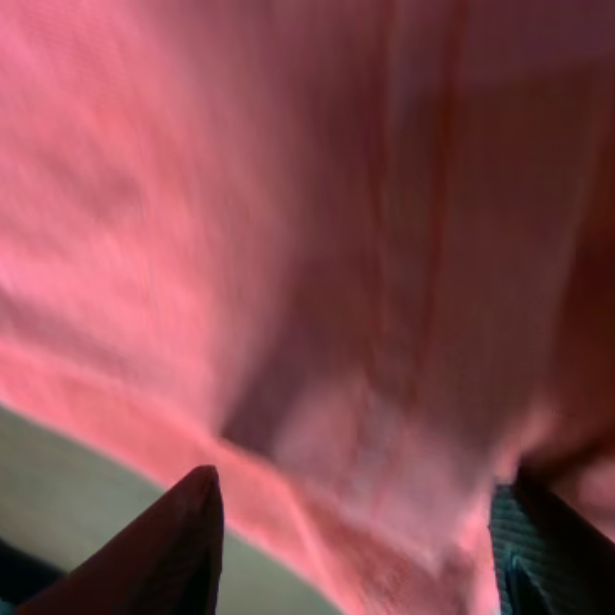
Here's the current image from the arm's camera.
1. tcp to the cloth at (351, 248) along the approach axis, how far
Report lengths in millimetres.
8 millimetres.
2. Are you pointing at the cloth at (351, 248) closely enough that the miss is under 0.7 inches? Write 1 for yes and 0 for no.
0
